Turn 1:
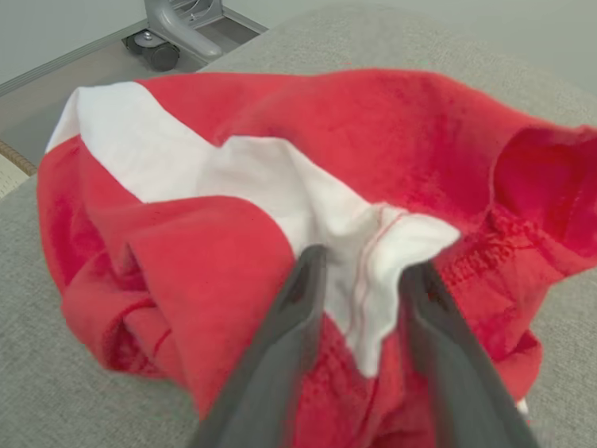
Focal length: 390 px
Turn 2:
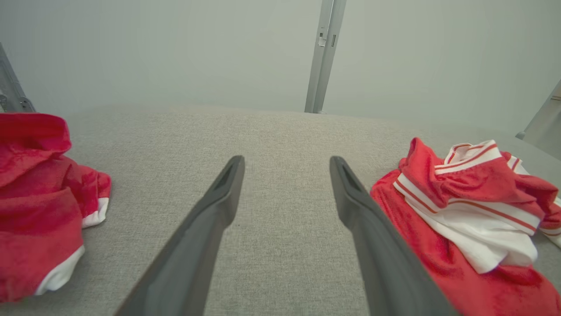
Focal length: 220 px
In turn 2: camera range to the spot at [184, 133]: 13 inches
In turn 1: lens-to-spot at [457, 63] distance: 10 inches
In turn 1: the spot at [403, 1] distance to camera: 23 inches
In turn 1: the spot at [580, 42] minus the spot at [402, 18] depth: 8 inches
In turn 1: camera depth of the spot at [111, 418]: 5 inches
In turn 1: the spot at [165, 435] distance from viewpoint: 5 inches
